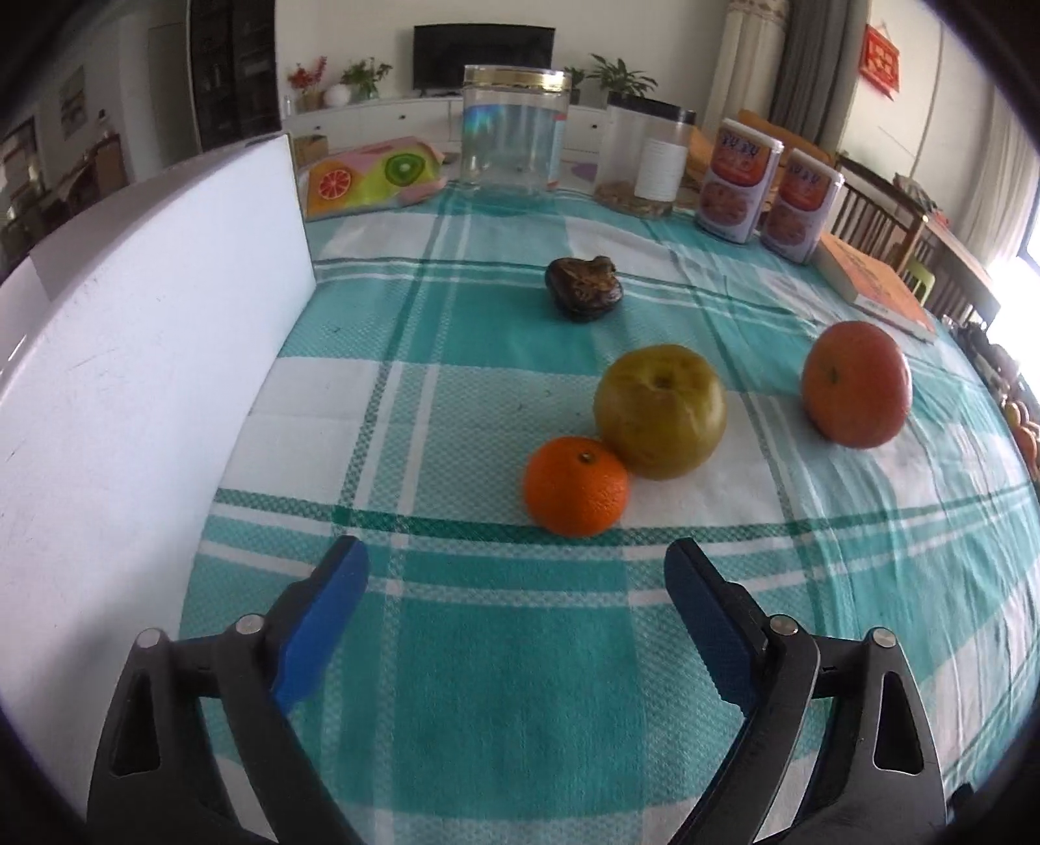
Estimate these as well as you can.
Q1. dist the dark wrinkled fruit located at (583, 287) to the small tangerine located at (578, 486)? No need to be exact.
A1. approx. 12 centimeters

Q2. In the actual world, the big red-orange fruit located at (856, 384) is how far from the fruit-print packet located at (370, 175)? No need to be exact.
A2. approx. 36 centimeters

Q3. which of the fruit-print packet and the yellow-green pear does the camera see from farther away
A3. the fruit-print packet

